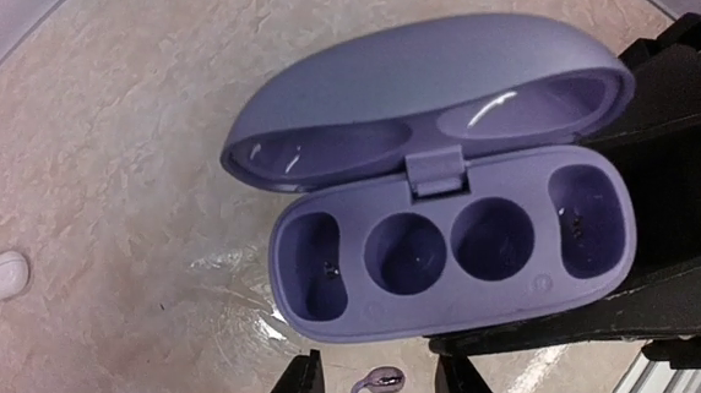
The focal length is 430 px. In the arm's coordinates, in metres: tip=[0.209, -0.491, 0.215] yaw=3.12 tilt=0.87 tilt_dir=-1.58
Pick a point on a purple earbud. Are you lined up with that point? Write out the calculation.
Purple earbud: pixel (385, 380)
Where the gripper would land if lowered straight down: (384, 350)
Error right in the image ~ 0.000 m
Error up in the image ~ -0.021 m
Image right, in the arm's axes = (cos(yaw), sin(yaw)) = (cos(3.12), sin(3.12)) = (-1.000, 0.022)
Image up, in the arm's axes = (-sin(yaw), cos(yaw)) = (-0.022, -1.000)
Move = error right * image right + error up * image up = 0.000 * (-1.000, 0.022) + (-0.021) * (-0.022, -1.000) = (0.000, 0.021) m
Target = tip + move = (0.209, -0.491) + (0.000, 0.021) = (0.209, -0.470) m
Distance to move = sqrt(0.000**2 + 0.021**2) = 0.021 m
Lined up (within 0.02 m)? 0.021 >= 0.02, so no
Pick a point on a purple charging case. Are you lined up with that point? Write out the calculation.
Purple charging case: pixel (452, 214)
Where the gripper would land if lowered straight down: (384, 350)
Error right in the image ~ 0.012 m
Error up in the image ~ 0.026 m
Image right, in the arm's axes = (cos(yaw), sin(yaw)) = (cos(3.12), sin(3.12)) = (-1.000, 0.022)
Image up, in the arm's axes = (-sin(yaw), cos(yaw)) = (-0.022, -1.000)
Move = error right * image right + error up * image up = 0.012 * (-1.000, 0.022) + 0.026 * (-0.022, -1.000) = (-0.013, -0.026) m
Target = tip + move = (0.209, -0.491) + (-0.013, -0.026) = (0.196, -0.517) m
Distance to move = sqrt((-0.013)**2 + (-0.026)**2) = 0.029 m
Lined up (within 0.02 m)? 0.029 >= 0.02, so no
